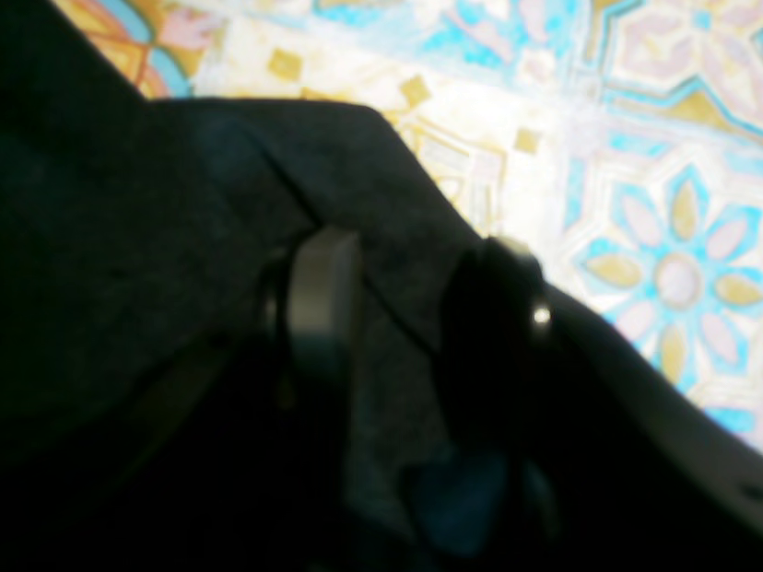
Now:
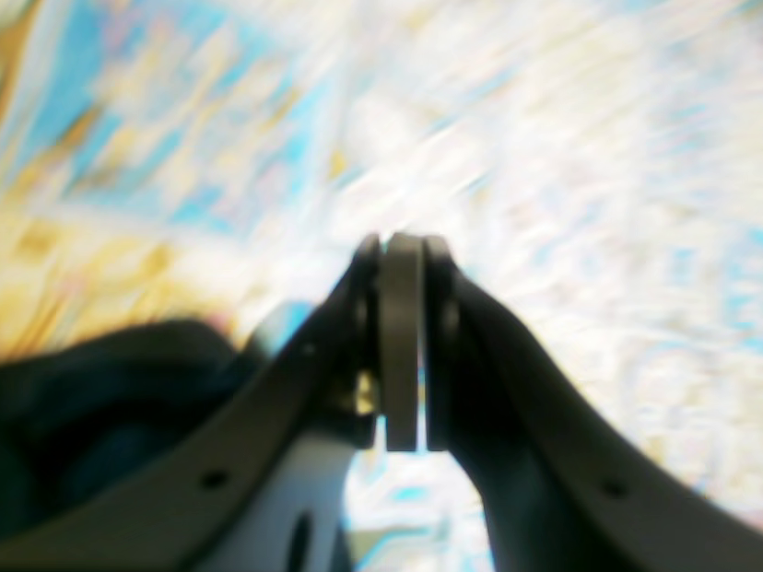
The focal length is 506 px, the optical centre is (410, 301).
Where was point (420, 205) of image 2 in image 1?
[711, 47]
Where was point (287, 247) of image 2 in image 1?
[559, 84]
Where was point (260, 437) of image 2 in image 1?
on the gripper
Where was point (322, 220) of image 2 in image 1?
[597, 55]
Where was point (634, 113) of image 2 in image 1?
out of view
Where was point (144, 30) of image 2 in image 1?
out of view
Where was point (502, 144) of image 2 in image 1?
out of view
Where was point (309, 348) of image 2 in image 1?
on the gripper
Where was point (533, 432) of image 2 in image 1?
on the gripper
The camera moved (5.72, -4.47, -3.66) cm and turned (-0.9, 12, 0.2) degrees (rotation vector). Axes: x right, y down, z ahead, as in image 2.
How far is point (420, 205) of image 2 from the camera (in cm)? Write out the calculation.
In image 1: (711, 47)
Lens distortion: small
Without the rotation = (711, 47) rotated by (0.9, -12, -0.2) degrees = (583, 60)
Shift in x = 583 - 420 = 163 px
Pixels from centre = 583 - 410 = 173 px
Depth = (focal length × move right - pixels from centre × move ahead) / shift = (506 × 5.72 - 173 × (-3.66)) / 163 = (2894.32 - (-633.18)) / 163 = 3527.5 / 163 = 21.6 cm
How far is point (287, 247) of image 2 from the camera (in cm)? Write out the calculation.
In image 1: (559, 84)
Lens distortion: small
Without the rotation = (559, 84) rotated by (0.9, -12, -0.2) degrees = (449, 83)
Shift in y = 83 - 247 = -164 px
Pixels from centre = 83 - 301 = -218 px
Depth = (focal length × move down - pixels from centre × move ahead) / shift = (506 × (-4.47) - (-218) × (-3.66)) / (-164) = (-2261.82 - 797.88) / (-164) = -3059.7 / (-164) = 18.7 cm
